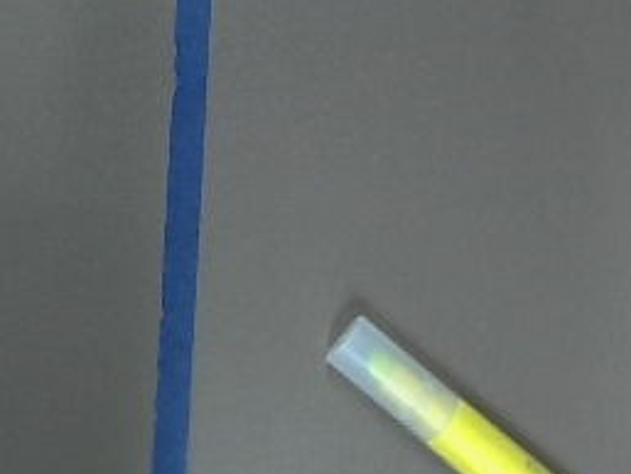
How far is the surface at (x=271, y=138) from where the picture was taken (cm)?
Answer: Roughly 32.1 cm from the viewpoint.
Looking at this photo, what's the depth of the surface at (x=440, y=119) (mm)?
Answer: 321 mm from the camera.
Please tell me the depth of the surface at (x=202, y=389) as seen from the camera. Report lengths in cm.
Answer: Approximately 32.5 cm.
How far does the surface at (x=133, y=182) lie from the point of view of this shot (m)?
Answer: Somewhere near 0.321 m.
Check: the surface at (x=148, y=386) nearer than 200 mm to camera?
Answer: Nope
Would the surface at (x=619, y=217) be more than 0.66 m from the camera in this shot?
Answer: Nope
